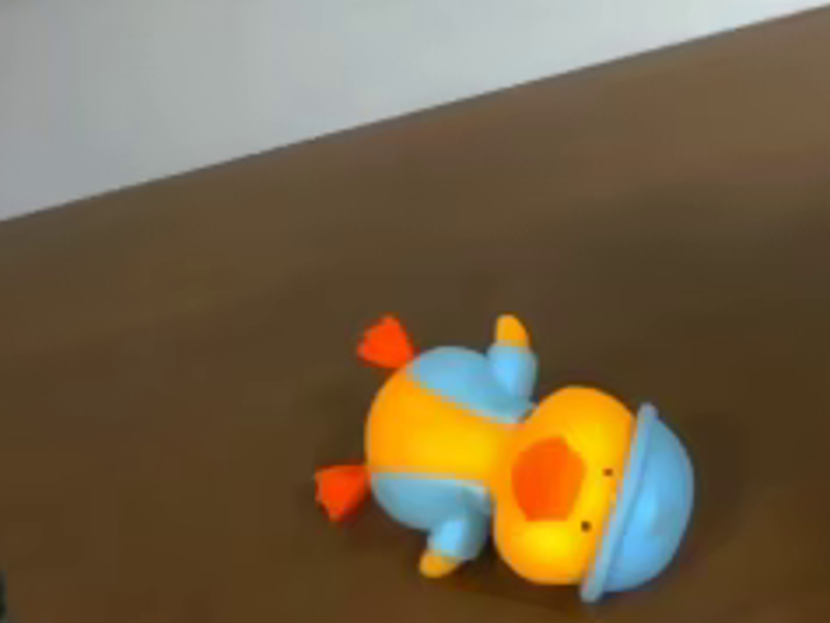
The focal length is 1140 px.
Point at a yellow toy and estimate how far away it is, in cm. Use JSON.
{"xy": [555, 474], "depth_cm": 29.1}
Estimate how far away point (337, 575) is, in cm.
33.8
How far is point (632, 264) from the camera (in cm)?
45.3
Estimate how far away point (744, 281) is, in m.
0.428
